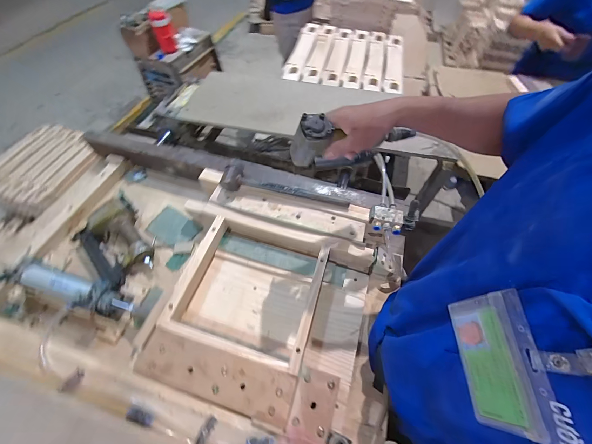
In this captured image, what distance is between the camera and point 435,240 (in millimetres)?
1694

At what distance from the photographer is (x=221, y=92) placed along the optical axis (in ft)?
2.795

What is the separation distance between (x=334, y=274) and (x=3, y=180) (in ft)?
5.598

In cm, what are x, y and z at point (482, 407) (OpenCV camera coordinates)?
(16.7, 16.6, 23.1)

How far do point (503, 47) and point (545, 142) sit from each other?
2238 mm

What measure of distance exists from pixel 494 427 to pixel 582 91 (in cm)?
31.4

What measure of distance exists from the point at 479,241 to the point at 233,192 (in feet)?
1.779

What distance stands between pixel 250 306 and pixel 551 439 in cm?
48.8

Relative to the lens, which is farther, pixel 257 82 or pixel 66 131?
pixel 66 131

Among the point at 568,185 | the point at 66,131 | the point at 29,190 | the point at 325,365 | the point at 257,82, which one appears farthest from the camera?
the point at 66,131

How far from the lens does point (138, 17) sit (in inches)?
69.28

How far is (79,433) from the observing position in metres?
0.361

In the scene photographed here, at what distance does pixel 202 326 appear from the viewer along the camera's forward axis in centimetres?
54.5

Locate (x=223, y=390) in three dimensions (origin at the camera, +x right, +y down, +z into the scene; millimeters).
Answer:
(-124, 290, 446)

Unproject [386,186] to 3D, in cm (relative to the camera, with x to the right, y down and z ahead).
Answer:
(26.8, -10.7, 76.5)

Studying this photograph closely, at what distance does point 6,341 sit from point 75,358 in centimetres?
14.3

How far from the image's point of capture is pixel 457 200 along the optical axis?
1817 mm

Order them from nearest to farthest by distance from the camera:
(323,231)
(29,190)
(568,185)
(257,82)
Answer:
(568,185) → (323,231) → (257,82) → (29,190)

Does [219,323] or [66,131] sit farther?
[66,131]

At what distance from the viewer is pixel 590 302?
6.45 inches

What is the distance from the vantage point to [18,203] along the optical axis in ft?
4.295

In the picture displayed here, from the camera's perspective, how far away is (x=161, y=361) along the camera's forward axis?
46.9 centimetres

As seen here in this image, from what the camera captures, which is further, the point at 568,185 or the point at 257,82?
the point at 257,82
